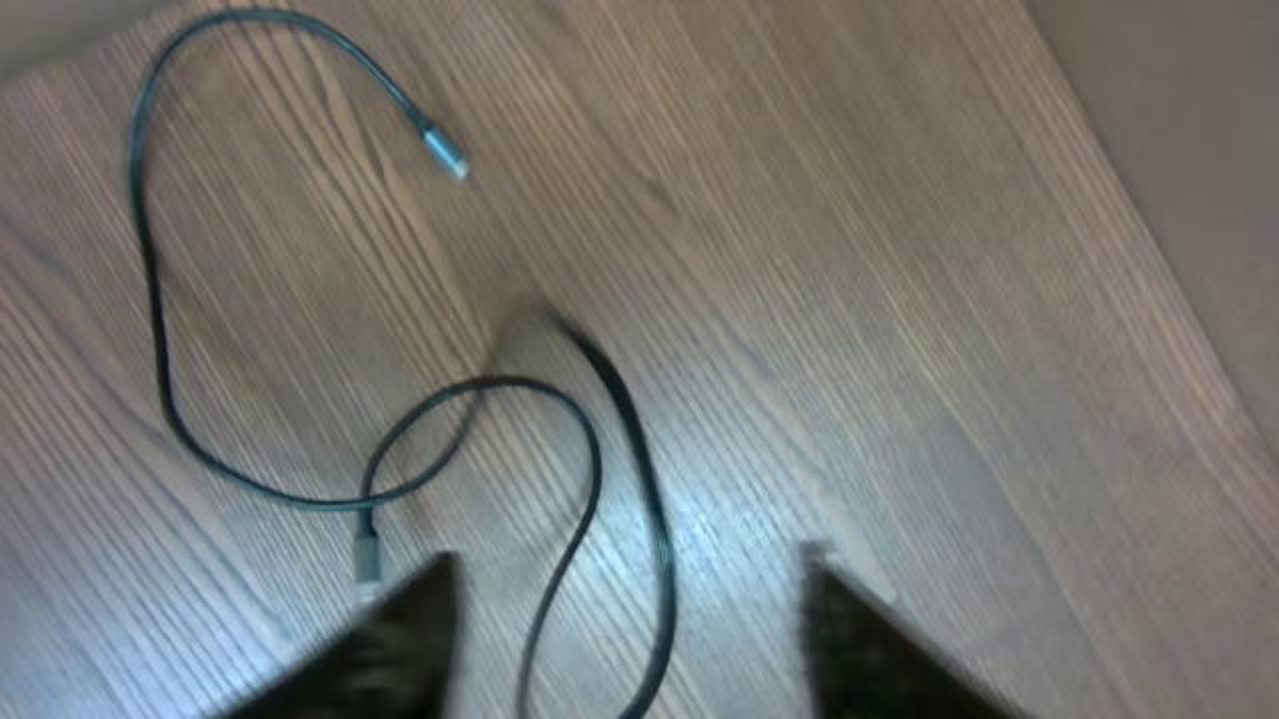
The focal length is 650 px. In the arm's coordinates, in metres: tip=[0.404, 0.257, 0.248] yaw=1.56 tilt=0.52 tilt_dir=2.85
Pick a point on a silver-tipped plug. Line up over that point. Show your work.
Silver-tipped plug: at (446, 150)
Where the gripper would land: (564, 443)
Error right in the image ≈ -0.063 m
Error up in the image ≈ 0.153 m
Image right, in the arm's axes = (cos(yaw), sin(yaw)) = (cos(1.56), sin(1.56)) = (0.011, 1.000)
Image up, in the arm's axes = (-sin(yaw), cos(yaw)) = (-1.000, 0.011)
Move = error right × image right + error up × image up = -0.063 × (0.011, 1.000) + 0.153 × (-1.000, 0.011) = (-0.154, -0.061) m
New position = tip + move = (0.404, 0.257) + (-0.154, -0.061) = (0.250, 0.196) m
Distance to move = √((-0.154)² + (-0.061)²) = 0.166 m
Lined up already (within 0.02 m)? 0.166 ≥ 0.02, so no
